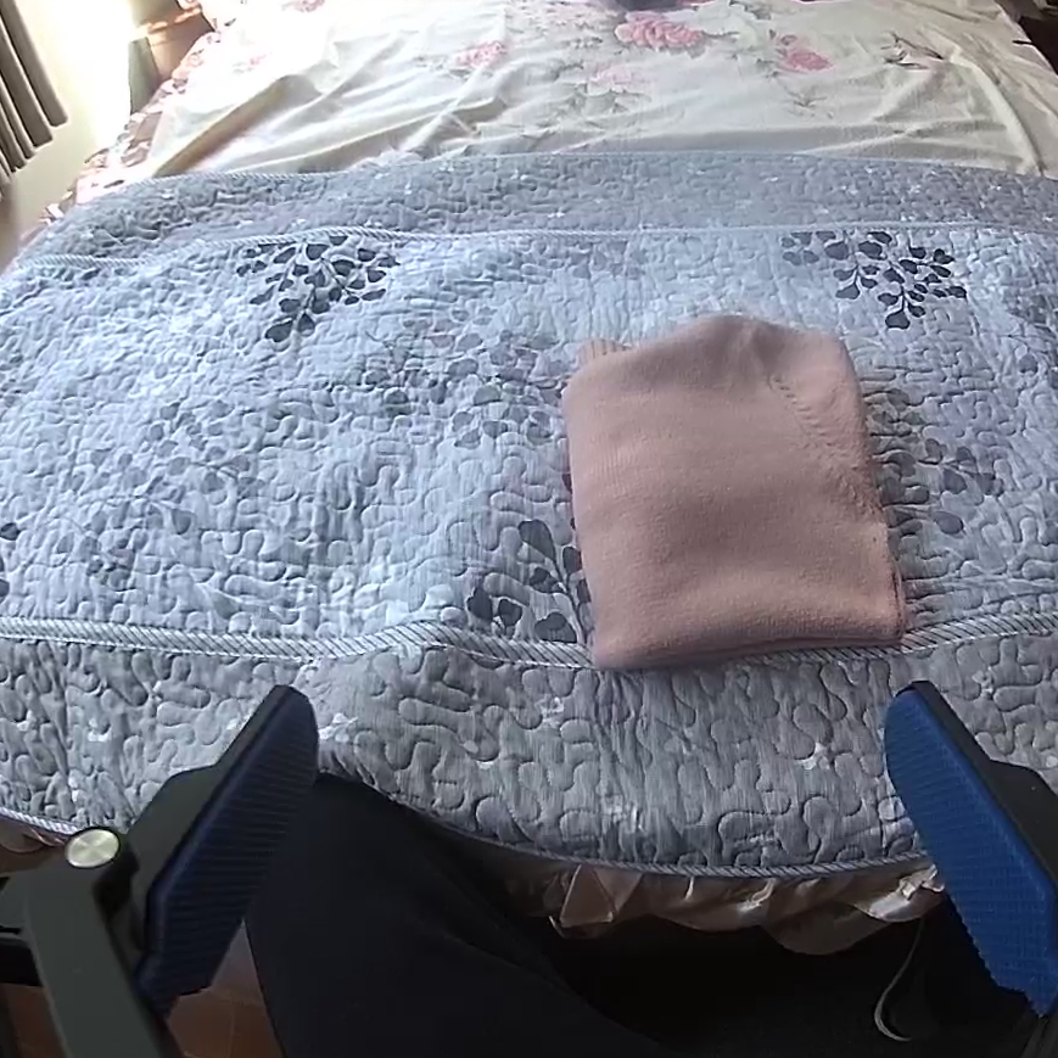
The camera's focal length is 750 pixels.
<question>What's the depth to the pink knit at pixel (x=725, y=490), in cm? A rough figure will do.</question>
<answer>50 cm</answer>
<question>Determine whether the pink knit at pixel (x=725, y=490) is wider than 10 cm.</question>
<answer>yes</answer>
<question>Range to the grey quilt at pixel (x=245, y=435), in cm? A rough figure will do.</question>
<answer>59 cm</answer>
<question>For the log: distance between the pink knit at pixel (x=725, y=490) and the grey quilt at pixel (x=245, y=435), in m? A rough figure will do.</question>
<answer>0.40 m</answer>
